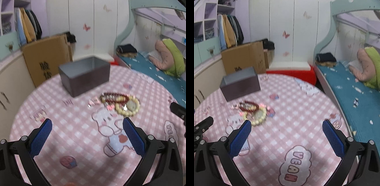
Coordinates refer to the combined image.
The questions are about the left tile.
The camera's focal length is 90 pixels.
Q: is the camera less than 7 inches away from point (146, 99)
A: no
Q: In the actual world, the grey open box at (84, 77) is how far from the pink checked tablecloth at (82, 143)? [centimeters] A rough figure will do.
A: 16 centimeters
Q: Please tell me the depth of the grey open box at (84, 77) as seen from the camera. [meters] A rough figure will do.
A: 0.23 meters
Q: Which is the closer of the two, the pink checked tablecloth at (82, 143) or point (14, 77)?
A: the pink checked tablecloth at (82, 143)
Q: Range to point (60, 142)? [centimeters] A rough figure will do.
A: 15 centimeters
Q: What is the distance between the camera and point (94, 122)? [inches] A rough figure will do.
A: 8 inches
